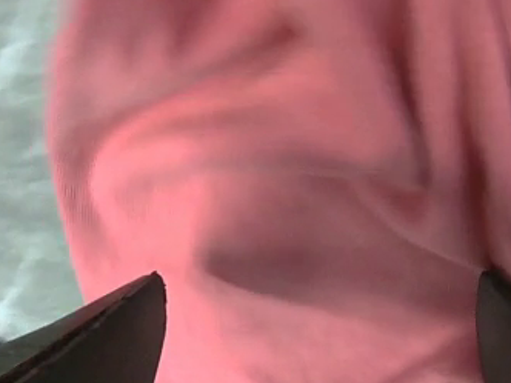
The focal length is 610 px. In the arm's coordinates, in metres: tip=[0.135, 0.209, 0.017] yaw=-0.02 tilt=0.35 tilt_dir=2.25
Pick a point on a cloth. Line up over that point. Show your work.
Cloth: pixel (356, 80)
Spot straight below the gripper: (324, 276)
Offset right in the picture ≈ 0.006 m
Offset up in the picture ≈ 0.051 m
Picture right, in the arm's axes = (cos(yaw), sin(yaw)) = (cos(-0.02), sin(-0.02)) = (1.000, -0.020)
Picture up, in the arm's axes = (-sin(yaw), cos(yaw)) = (0.020, 1.000)
Move = offset right × picture right + offset up × picture up = 0.006 × (1.000, -0.020) + 0.051 × (0.020, 1.000) = (0.007, 0.051) m
Target = tip + move = (0.135, 0.209) + (0.007, 0.051) = (0.142, 0.260) m
Length of the move = √(0.007² + 0.051²) = 0.051 m
Already lined up (within 0.02 m)? 0.051 ≥ 0.02, so no
